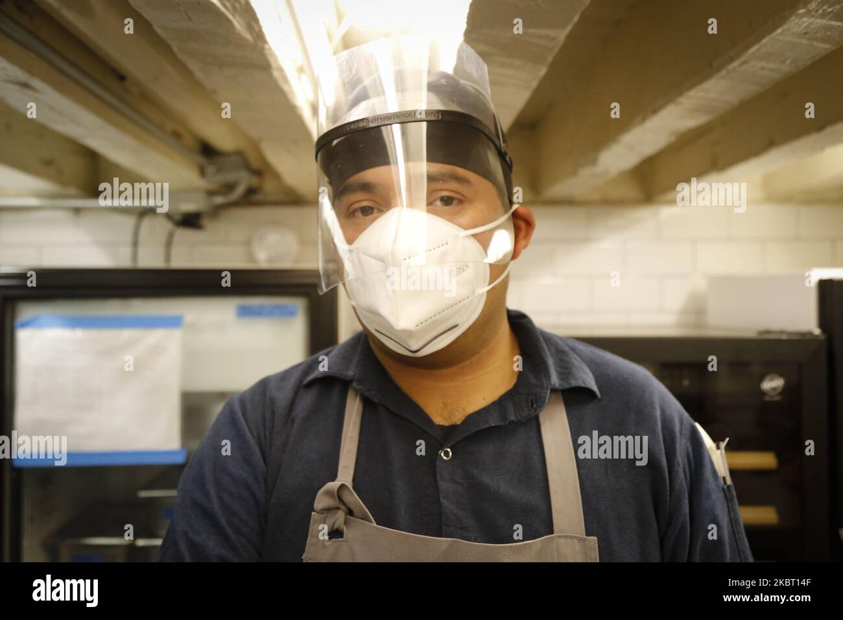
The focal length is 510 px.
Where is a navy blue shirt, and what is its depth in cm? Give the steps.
Position in the image: (480, 471)
Opposite edges: (185, 471), (711, 462)
Span in the image = sqrt((711 - 185)^2 + (471 - 462)^2) = 526 px
Physical span ≈ 48.1 cm
Distance from the camera = focal length * physical span / span in the image = 510 * 48.1 / 526 = 46.6 cm
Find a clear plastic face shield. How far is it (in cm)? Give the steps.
Position in the image: (412, 187)
Opposite edges: (404, 37), (420, 353)
Span in the image = sqrt((420 - 404)^2 + (353 - 37)^2) = 316 px
Physical span ≈ 28.1 cm
Distance from the camera = focal length * physical span / span in the image = 510 * 28.1 / 316 = 45.4 cm
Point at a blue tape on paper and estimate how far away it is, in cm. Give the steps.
Position in the image: (108, 458)
Opposite edges: (11, 463), (185, 454)
Span in the image = sqrt((185 - 11)^2 + (463 - 454)^2) = 174 px
Physical span ≈ 26.8 cm
Distance from the camera = focal length * physical span / span in the image = 510 * 26.8 / 174 = 78.6 cm
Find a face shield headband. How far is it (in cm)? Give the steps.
Position in the image: (439, 138)
Opposite edges: (316, 145), (505, 145)
Span in the image = 505 - 316 = 189 px
Physical span ≈ 16.9 cm
Distance from the camera = focal length * physical span / span in the image = 510 * 16.9 / 189 = 45.6 cm
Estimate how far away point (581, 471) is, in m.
0.455
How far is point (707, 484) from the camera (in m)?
0.467
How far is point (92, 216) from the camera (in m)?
0.949
